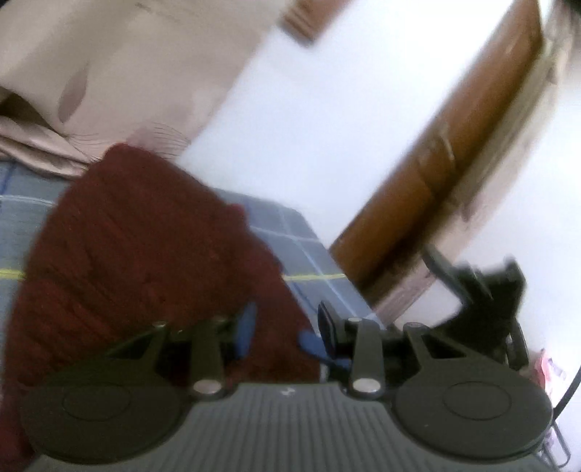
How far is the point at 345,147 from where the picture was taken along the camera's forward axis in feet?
1.998

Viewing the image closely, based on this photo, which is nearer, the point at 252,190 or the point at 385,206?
the point at 252,190

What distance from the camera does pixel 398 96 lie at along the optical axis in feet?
1.859

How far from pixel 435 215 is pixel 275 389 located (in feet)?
4.258

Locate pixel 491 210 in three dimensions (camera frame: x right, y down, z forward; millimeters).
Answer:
(1104, -174, 1169)

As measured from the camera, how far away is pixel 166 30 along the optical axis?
244 mm

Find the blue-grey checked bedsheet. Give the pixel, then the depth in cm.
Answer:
[312, 254], 56.2 cm

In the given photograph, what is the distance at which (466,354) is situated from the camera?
67mm

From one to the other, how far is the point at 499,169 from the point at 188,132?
1271 millimetres

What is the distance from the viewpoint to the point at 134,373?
6.0 centimetres

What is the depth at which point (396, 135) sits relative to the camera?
26.60 inches

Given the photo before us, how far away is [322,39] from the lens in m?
0.374

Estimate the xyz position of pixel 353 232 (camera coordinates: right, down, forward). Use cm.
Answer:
(22.5, -3.6, 91.9)

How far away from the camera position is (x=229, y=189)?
1.700 ft

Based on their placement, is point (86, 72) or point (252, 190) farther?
point (252, 190)

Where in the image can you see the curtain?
(127, 73)

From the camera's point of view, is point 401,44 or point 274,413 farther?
point 401,44

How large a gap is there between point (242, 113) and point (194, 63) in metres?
0.129

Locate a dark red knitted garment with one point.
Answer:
[145, 254]

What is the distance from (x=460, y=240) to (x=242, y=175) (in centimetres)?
119.2
